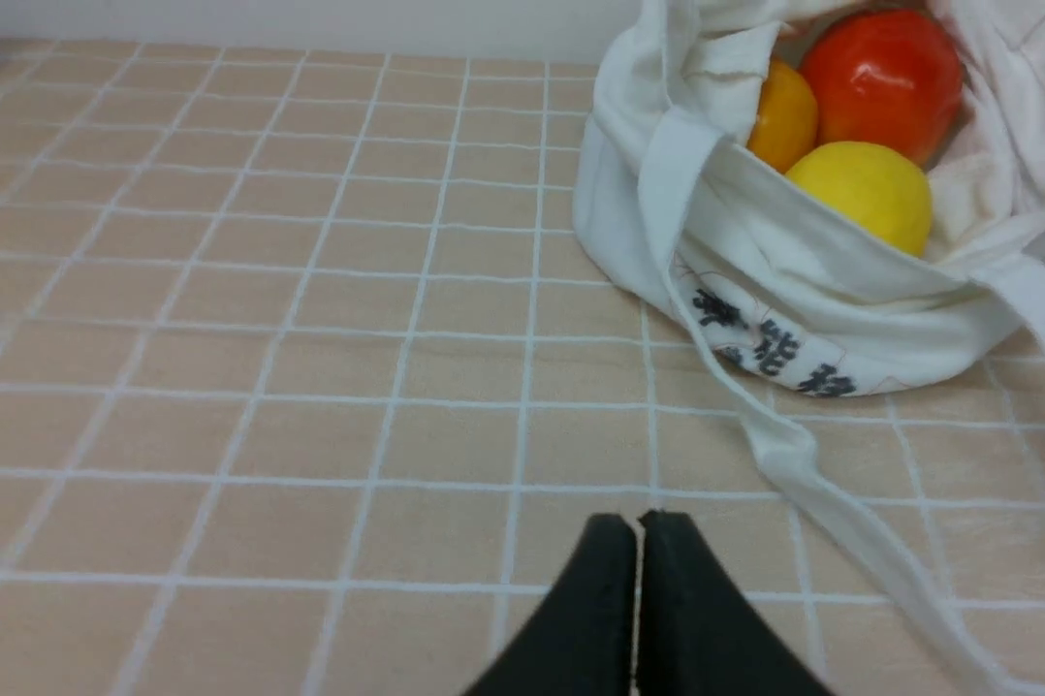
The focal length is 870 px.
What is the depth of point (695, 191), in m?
0.307
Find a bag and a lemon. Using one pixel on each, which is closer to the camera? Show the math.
Bag: pixel (846, 318), depth: about 30.2 cm
Lemon: pixel (868, 182), depth: about 33.3 cm
Comparison: 30.2 < 33.3
Closer: bag
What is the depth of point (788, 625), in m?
0.265
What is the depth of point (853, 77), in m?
0.368
